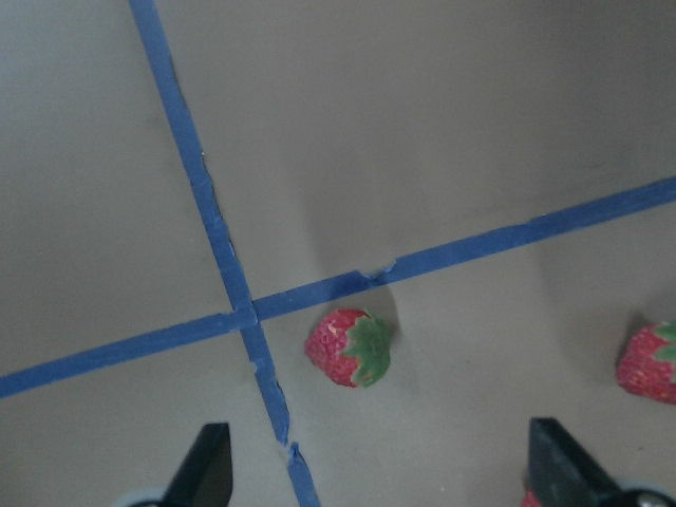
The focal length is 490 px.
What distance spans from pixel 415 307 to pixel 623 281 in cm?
8.9

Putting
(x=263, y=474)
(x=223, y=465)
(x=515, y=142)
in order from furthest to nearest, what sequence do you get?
(x=263, y=474)
(x=515, y=142)
(x=223, y=465)

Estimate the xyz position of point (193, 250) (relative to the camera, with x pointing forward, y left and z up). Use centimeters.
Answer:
(21.6, 6.4, 0.2)

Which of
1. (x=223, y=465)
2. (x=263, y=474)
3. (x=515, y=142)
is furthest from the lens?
(x=263, y=474)

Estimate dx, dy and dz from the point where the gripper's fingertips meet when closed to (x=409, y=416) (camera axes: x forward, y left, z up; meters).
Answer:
(0.061, -0.019, -0.015)

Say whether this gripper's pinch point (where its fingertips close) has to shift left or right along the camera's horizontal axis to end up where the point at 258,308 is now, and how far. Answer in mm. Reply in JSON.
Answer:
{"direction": "left", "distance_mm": 48}

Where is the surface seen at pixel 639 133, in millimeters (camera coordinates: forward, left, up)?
(199, -122, 50)

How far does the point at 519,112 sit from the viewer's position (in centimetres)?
20.0

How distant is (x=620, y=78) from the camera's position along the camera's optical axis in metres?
0.196

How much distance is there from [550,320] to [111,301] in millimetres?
195

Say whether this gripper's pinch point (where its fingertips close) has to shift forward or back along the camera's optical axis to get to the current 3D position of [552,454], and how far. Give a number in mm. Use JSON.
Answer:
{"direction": "back", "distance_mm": 32}

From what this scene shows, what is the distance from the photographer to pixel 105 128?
0.691 ft

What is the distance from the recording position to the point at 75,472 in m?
0.234

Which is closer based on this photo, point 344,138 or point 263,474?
point 344,138

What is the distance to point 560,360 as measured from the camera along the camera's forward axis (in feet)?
0.701

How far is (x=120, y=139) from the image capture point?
21.1 centimetres

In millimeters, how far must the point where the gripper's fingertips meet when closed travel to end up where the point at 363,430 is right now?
67

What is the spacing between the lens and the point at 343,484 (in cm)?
22.7

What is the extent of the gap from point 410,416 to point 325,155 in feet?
0.400

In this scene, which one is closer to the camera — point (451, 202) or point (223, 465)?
point (223, 465)

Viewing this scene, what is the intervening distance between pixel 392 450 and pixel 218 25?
0.200 m

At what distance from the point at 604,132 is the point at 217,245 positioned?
0.169 meters

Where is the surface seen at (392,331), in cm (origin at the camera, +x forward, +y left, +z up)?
(21.6, -2.3, -3.3)

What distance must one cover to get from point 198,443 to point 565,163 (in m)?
0.173

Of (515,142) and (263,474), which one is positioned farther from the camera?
(263,474)

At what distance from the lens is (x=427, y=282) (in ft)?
0.697

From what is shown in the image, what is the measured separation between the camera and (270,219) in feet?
0.696
